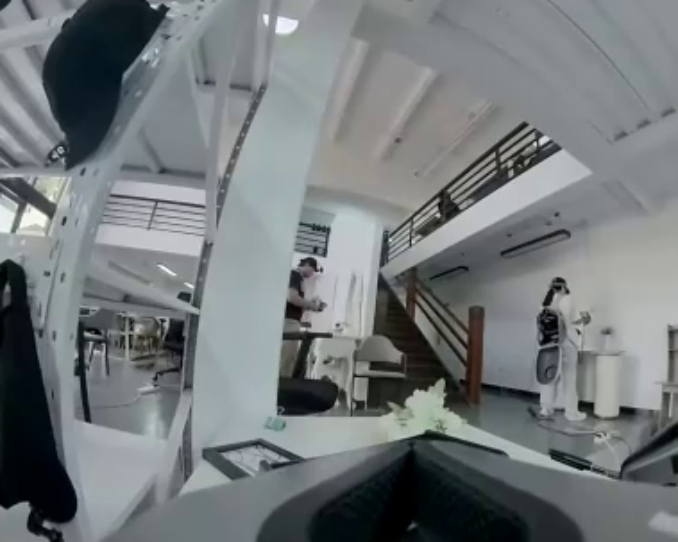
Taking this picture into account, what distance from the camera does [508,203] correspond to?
2859 millimetres

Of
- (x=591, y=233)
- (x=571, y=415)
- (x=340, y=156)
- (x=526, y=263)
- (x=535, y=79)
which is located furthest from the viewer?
(x=340, y=156)

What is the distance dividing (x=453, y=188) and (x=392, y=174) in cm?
189.4

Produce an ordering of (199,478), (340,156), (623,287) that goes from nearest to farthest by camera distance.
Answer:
(199,478) → (623,287) → (340,156)

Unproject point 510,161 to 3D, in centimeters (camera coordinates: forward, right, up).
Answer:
(331.0, 237.0, 168.9)

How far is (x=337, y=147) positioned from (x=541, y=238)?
486.5 centimetres

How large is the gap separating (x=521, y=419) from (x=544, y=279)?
2200 millimetres

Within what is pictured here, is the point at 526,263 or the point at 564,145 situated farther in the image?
the point at 526,263

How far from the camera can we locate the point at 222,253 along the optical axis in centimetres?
73.0

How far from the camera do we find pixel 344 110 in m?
5.67

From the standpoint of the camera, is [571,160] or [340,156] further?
[340,156]

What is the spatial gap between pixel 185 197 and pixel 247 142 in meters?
5.56

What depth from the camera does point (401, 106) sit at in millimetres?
5455

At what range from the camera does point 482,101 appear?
4.67m

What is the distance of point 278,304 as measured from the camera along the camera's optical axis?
0.73m

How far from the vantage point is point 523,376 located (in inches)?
123.91

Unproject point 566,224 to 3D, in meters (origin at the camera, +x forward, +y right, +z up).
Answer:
(2.943, 3.113, 0.786)

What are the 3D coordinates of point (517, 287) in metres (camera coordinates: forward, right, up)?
(3.642, 2.801, -0.190)

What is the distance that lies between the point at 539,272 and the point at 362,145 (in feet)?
15.65

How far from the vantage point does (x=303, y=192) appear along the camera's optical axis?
81.2 centimetres

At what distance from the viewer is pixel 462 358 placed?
3.28 m

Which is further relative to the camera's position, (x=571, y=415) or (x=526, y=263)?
(x=526, y=263)

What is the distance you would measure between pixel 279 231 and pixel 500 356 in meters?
4.24
